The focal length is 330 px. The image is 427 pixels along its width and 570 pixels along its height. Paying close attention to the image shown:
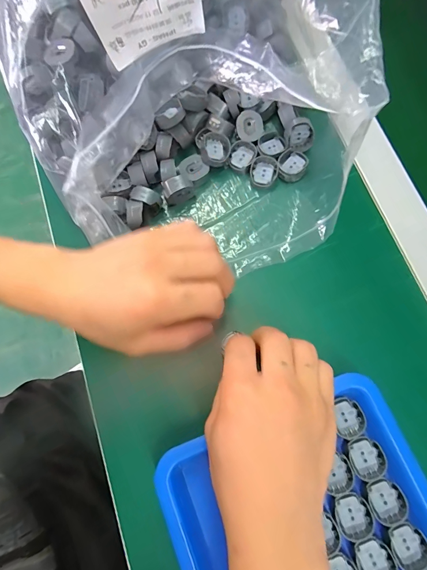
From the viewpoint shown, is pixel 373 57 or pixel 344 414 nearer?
pixel 373 57

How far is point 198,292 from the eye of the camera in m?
0.210

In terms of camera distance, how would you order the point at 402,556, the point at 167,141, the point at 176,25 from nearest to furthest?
the point at 402,556, the point at 176,25, the point at 167,141

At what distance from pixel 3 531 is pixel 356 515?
0.250m

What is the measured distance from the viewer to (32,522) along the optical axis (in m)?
0.253

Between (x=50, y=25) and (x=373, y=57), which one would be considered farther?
(x=50, y=25)

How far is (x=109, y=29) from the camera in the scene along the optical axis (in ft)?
0.784

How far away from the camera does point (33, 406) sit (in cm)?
35.8

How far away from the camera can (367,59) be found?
0.217m

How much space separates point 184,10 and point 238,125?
9.8 cm

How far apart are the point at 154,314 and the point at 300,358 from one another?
0.098 m

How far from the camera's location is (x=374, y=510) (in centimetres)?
23.1

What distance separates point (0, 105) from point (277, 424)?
1.517 m

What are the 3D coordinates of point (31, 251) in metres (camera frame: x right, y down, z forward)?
(-0.132, -0.024, 0.235)

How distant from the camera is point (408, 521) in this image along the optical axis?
22.8 centimetres

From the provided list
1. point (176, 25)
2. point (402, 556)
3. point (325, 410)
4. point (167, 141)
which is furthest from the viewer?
point (167, 141)

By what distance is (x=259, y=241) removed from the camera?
295 millimetres

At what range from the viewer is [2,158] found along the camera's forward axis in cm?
115.1

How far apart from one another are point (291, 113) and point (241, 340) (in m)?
0.219

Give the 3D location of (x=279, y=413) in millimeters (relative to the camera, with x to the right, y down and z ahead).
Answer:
(36, 71, 179)

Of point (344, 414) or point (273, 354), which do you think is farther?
point (344, 414)

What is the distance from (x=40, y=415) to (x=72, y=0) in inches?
15.24

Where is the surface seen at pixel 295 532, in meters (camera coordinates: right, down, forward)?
(0.041, 0.126, 0.165)
